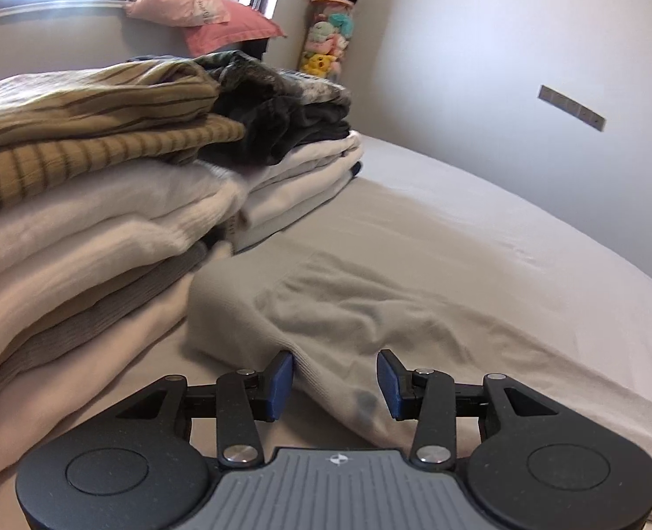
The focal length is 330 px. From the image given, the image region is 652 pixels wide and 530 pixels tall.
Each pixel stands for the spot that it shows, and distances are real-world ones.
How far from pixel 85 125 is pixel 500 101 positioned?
6.379 ft

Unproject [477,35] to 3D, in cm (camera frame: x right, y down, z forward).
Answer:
(83.7, -131.6, 138.6)

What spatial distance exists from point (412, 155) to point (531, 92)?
44.55 inches

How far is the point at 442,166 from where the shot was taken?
97.4cm

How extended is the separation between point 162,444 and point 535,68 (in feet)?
6.794

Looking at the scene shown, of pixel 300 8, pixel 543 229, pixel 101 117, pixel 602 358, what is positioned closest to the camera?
pixel 101 117

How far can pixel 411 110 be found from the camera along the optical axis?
5.736 ft

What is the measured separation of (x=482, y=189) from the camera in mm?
842

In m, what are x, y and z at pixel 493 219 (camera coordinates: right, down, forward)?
(0.349, -0.099, 0.623)

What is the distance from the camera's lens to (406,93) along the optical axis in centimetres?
172.3

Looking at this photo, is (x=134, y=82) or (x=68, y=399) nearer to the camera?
(x=68, y=399)

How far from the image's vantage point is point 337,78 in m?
1.801

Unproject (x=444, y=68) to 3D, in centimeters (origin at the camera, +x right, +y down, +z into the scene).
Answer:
(66.7, -114.2, 155.9)

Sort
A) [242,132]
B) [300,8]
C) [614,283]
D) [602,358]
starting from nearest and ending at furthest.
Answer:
[242,132] → [602,358] → [614,283] → [300,8]

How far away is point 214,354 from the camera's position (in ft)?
0.605

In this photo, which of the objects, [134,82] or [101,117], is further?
[134,82]

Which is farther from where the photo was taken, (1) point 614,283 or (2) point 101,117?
(1) point 614,283

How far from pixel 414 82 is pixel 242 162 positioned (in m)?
1.825

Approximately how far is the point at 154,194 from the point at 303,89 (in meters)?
0.183

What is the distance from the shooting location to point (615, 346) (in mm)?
326

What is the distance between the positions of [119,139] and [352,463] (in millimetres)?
162

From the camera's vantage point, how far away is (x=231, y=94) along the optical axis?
23.7 centimetres

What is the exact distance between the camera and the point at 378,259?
0.362 meters
